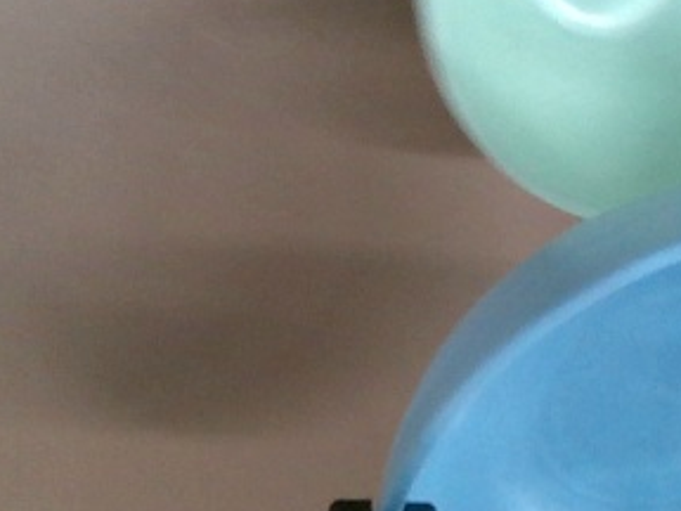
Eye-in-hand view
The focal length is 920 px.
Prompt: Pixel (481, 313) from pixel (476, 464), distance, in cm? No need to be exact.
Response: Approximately 5 centimeters.

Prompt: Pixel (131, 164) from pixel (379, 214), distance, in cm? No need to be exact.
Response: Approximately 7 centimeters.

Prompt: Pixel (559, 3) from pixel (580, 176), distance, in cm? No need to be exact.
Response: Approximately 5 centimeters.

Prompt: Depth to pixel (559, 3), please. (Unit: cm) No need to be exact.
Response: 25 centimeters or so.

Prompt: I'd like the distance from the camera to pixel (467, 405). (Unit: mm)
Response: Somewhere near 125 millimeters.

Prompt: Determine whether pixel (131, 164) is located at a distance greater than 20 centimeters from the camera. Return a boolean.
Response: True

